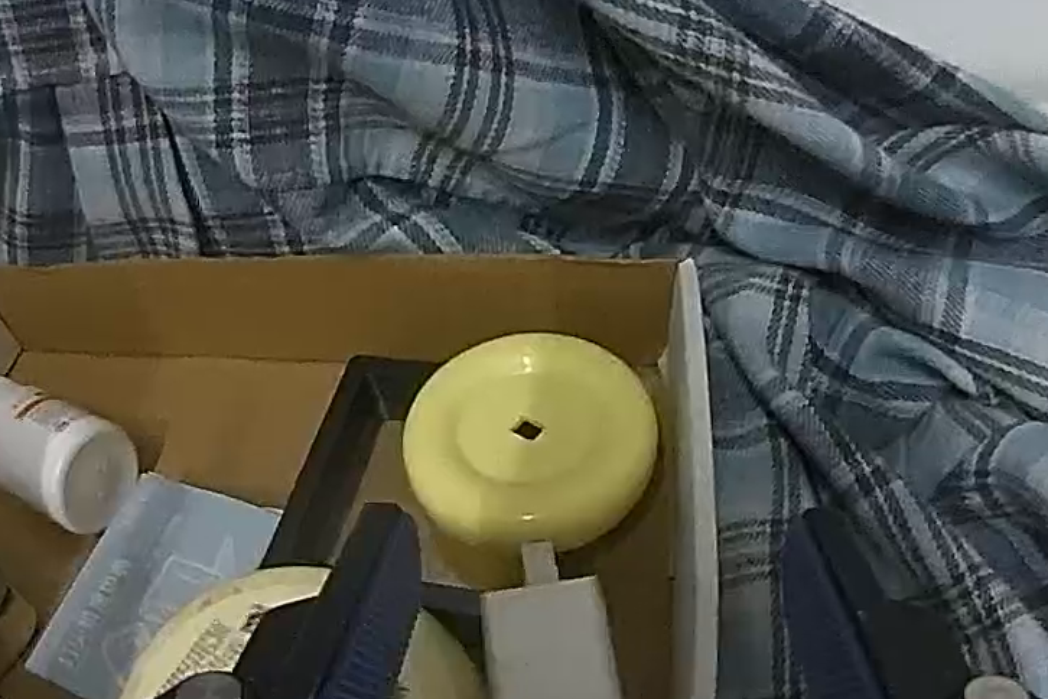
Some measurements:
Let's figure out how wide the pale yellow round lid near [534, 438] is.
about 5.7 cm
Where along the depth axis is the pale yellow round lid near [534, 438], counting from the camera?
about 19.9 cm
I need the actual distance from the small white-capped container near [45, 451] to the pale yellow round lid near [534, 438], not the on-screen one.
about 13.1 cm
